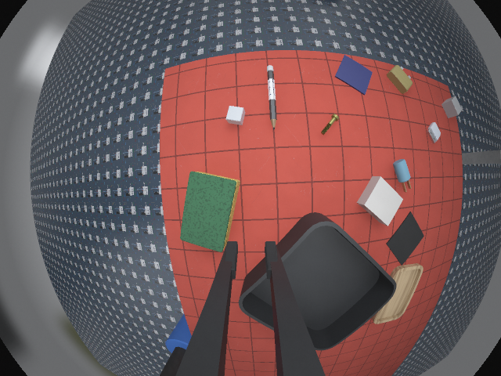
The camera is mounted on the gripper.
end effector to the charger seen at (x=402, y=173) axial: 83 mm
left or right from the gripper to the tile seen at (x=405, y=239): right
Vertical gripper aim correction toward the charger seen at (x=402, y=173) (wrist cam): up
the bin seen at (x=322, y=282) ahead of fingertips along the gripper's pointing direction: 54 mm
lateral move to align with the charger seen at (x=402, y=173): right: 231 mm
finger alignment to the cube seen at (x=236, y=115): left: 21 mm; up: 105 mm
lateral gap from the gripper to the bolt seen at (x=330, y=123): right: 111 mm
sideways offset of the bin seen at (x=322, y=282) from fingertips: right: 113 mm
